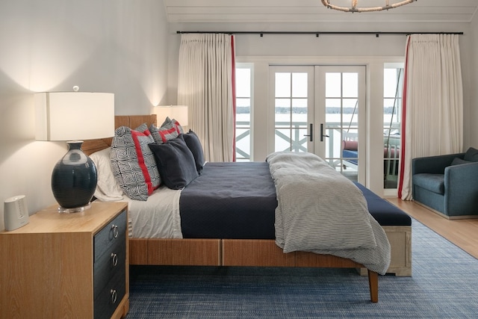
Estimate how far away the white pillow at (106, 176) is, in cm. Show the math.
Opposite edges: (96, 151), (110, 200)
Real size ≈ 33.5 cm
Size in pixels = sqrt((110 - 96)^2 + (200 - 151)^2) = 51 px
Focal length ≈ 390 px
Distance from the camera = focal length * real size / size in pixels = 390 * 33.5 / 51 = 256.2 cm
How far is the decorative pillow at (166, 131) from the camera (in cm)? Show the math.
Opposite edges: (151, 135), (176, 126)
Real size ≈ 23.2 cm
Size in pixels = sqrt((176 - 151)^2 + (135 - 126)^2) = 27 px
Distance from the camera = focal length * real size / size in pixels = 390 * 23.2 / 27 = 335.1 cm
